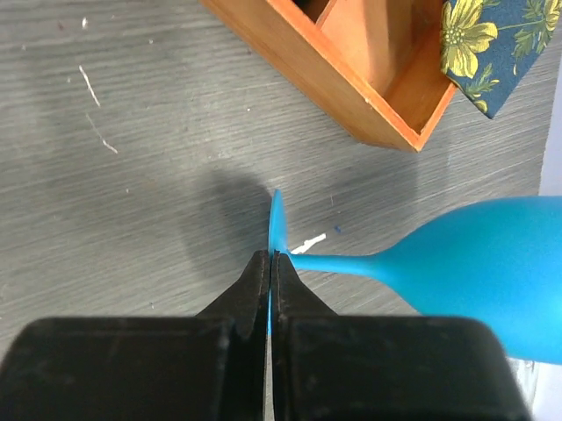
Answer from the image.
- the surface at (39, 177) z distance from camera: 15 centimeters
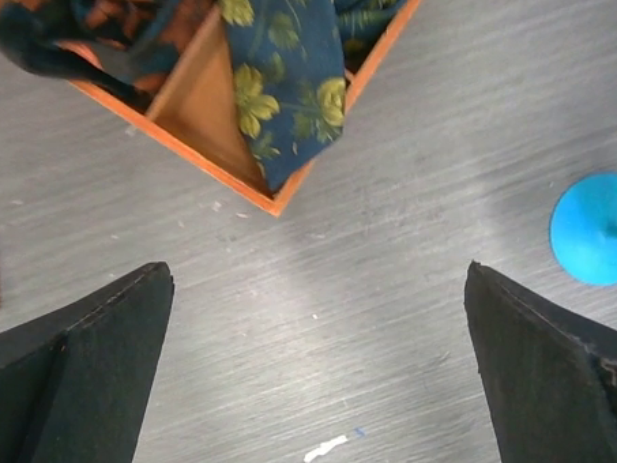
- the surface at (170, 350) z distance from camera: 36 centimeters
